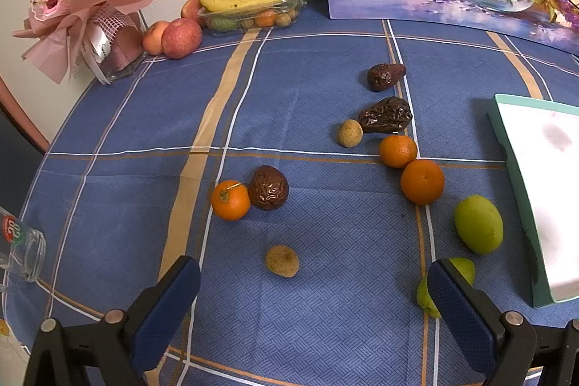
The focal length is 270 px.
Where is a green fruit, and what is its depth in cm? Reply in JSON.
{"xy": [479, 221], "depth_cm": 18.4}
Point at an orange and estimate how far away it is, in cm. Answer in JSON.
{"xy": [422, 179], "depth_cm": 21.1}
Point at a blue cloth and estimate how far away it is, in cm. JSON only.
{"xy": [315, 355], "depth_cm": 17.5}
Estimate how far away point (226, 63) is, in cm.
37.7
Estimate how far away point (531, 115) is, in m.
0.26
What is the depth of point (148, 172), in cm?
28.5
